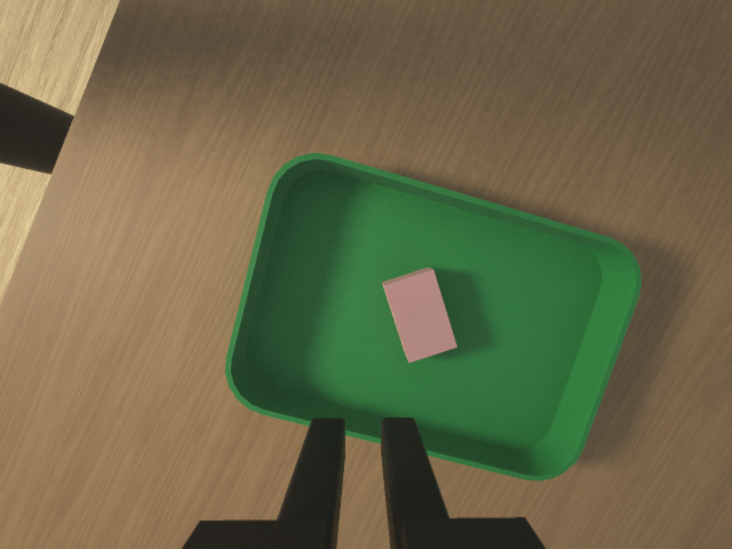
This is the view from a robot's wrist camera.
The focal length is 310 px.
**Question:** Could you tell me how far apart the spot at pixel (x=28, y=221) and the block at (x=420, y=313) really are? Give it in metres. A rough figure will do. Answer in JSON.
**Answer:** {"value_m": 1.43}

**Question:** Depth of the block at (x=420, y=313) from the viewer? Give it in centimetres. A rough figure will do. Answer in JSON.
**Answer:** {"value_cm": 21}

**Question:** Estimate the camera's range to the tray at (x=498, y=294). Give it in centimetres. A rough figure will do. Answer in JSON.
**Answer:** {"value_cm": 23}

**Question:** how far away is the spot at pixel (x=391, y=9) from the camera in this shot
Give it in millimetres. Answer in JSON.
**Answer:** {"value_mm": 212}

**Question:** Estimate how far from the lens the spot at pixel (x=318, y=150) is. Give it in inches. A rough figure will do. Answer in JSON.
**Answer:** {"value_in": 9}

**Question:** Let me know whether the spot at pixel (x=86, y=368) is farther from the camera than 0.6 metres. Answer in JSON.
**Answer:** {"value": false}

